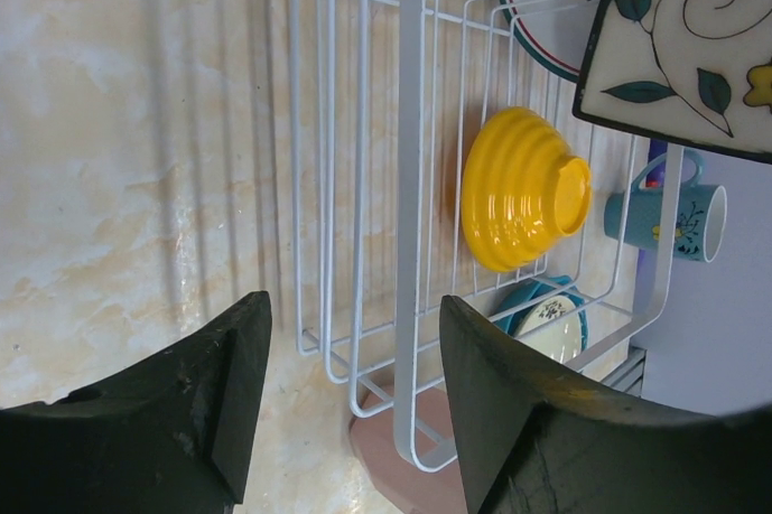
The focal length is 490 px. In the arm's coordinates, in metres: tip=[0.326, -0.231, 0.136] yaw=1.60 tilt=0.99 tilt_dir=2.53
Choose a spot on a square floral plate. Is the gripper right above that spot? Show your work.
Square floral plate: at (698, 80)
Spot straight below the gripper: (187, 260)
Offset right in the image ~ 0.245 m
Offset up in the image ~ 0.097 m
Image right, in the arm's axes = (cos(yaw), sin(yaw)) = (cos(1.60), sin(1.60)) = (-0.029, 1.000)
Image up, in the arm's axes = (-sin(yaw), cos(yaw)) = (-1.000, -0.029)
Move = offset right * image right + offset up * image up = 0.245 * (-0.029, 1.000) + 0.097 * (-1.000, -0.029) = (-0.104, 0.242) m
New position = tip + move = (0.326, -0.231) + (-0.104, 0.242) = (0.222, 0.011) m
Distance to move = sqrt((-0.104)**2 + 0.242**2) = 0.263 m
Lined up (within 0.02 m)? 0.263 >= 0.02, so no
